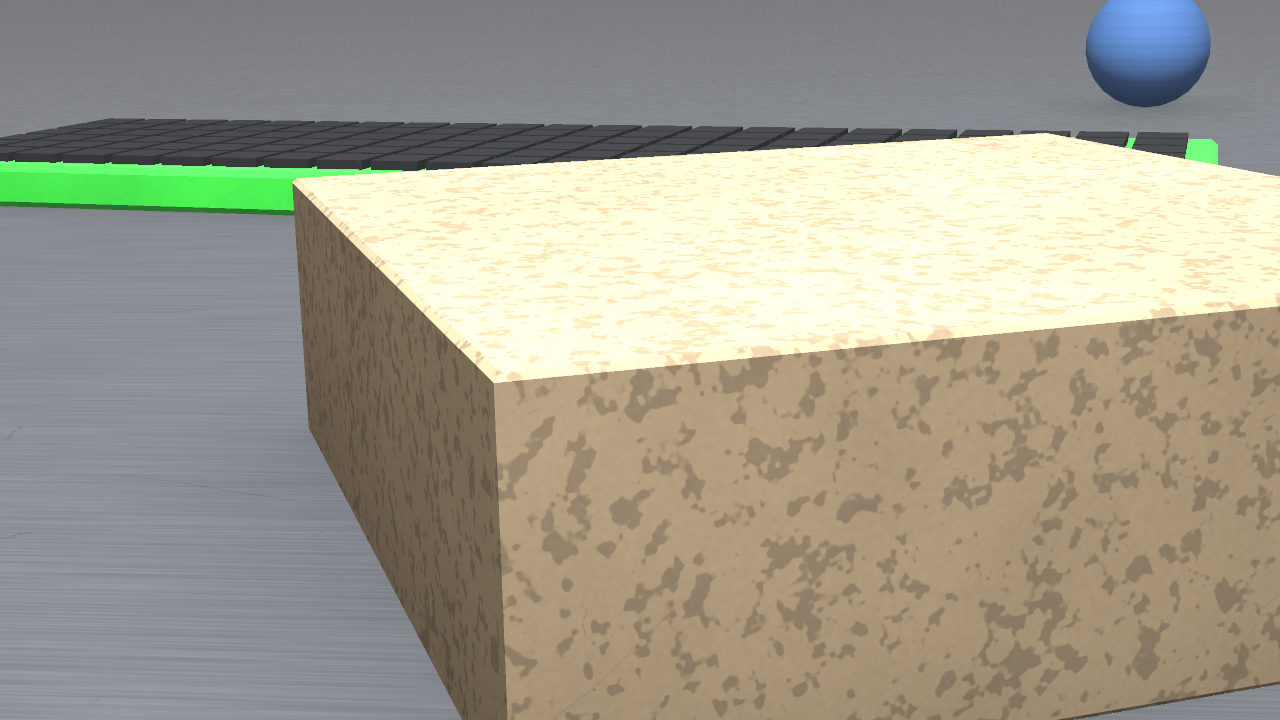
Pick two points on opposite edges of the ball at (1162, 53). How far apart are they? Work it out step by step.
Physical span ~ 5.5 cm
Endpoints: (1086, 53), (1209, 53)
Span in the image = 1209 - 1086 = 123 px
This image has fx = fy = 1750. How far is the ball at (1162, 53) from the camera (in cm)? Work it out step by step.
Depth = focal length * physical span / span in the image = 1750 * 5.5 / 123 = 78.3 cm
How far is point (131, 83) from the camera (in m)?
1.108
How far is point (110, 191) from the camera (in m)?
0.572
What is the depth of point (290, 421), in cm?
31.6
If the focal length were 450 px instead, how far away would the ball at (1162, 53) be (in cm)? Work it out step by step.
Depth = focal length * physical span / span in the image = 450 * 5.5 / 123 = 20.1 cm
